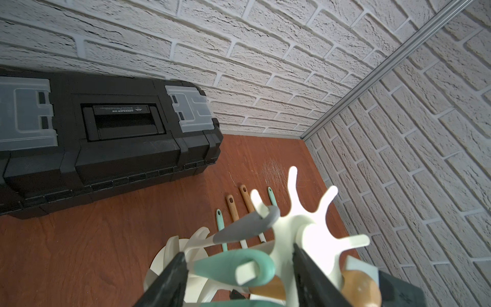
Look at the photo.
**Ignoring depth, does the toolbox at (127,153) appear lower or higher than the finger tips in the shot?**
higher

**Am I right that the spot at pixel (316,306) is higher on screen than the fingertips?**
no

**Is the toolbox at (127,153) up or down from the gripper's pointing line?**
down

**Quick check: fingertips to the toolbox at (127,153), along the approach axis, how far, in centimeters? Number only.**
21.6

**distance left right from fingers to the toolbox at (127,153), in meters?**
left by 0.204

